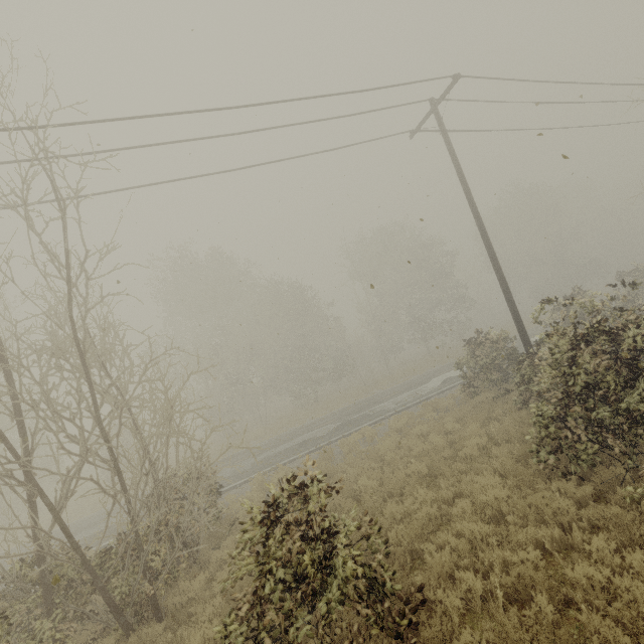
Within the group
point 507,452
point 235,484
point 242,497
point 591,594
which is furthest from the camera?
point 235,484

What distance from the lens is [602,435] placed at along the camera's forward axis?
6801 mm

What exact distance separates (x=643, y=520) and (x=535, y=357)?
19.0ft

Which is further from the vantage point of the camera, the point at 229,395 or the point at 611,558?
the point at 229,395

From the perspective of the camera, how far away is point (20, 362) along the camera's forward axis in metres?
7.17

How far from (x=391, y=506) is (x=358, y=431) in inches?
307

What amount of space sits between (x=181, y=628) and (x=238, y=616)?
12.4 ft

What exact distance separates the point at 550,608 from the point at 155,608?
7.75m

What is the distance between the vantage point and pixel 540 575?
15.3ft

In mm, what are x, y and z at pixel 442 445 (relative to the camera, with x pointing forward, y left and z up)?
(10648, -3977, -4076)

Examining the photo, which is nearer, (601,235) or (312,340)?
(312,340)

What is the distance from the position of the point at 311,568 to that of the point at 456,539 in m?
3.39

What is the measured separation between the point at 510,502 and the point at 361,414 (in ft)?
42.1

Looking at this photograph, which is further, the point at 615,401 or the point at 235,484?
the point at 235,484

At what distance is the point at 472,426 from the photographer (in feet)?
36.7

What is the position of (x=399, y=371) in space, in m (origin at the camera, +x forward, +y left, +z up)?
(30.89, -7.48, -4.78)

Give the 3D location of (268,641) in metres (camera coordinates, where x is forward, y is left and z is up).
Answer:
(4.21, 0.70, -4.17)

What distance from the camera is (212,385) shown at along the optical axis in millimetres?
26516

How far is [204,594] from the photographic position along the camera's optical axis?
7.35 metres

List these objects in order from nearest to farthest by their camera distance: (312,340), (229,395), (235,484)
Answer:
(235,484), (229,395), (312,340)

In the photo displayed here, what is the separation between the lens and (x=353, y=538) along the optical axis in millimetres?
7027

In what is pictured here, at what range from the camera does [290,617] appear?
446cm
